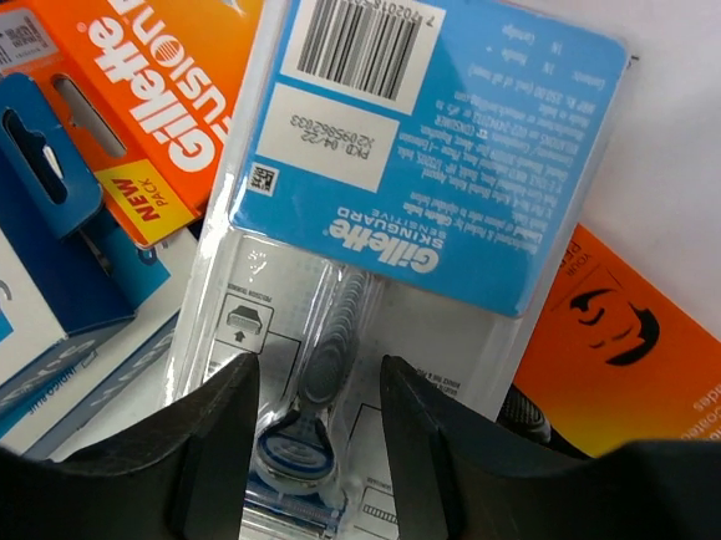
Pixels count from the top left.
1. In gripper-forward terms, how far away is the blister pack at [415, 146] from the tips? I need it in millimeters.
Approx. 21 mm.
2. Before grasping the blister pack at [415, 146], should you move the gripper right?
yes
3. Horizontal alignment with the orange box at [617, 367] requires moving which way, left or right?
My answer: right.
